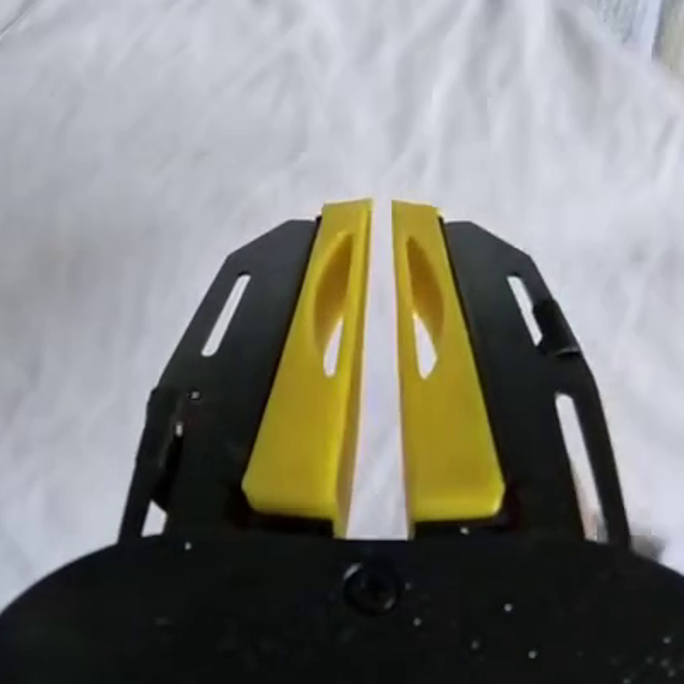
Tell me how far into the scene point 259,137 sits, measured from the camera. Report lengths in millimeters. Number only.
243
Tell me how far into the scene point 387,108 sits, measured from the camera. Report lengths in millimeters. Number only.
227
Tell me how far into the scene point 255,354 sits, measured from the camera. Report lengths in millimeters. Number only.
83
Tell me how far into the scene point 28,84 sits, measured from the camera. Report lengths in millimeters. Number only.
268
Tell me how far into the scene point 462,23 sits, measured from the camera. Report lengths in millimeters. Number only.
208
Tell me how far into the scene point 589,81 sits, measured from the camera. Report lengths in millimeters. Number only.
206
